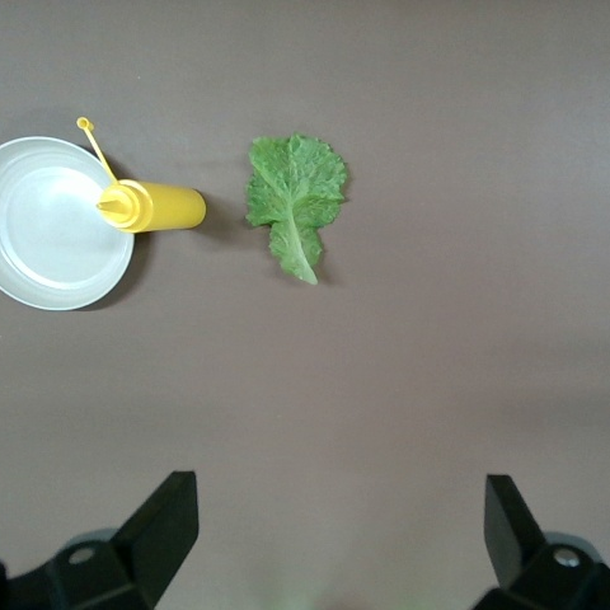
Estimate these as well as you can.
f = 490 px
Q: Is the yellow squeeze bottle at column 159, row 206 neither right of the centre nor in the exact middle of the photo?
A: yes
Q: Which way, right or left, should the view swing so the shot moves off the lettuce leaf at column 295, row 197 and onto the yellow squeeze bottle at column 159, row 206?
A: left
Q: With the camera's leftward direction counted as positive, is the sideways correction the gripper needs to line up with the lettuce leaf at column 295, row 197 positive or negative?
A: positive
